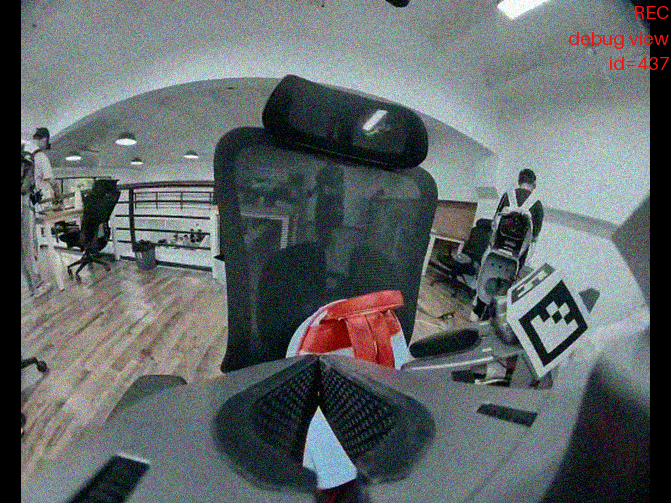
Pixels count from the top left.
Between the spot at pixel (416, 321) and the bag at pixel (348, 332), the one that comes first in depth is the bag at pixel (348, 332).
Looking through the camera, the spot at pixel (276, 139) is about 32.0 cm away.
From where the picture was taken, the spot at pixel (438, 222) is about 347.1 cm away.
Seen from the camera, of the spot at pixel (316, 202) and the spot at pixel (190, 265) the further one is the spot at pixel (190, 265).
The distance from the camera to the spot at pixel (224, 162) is 28.8 cm.
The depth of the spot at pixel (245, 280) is 30.9 cm.
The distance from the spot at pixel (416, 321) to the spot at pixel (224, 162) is 178.7 cm.
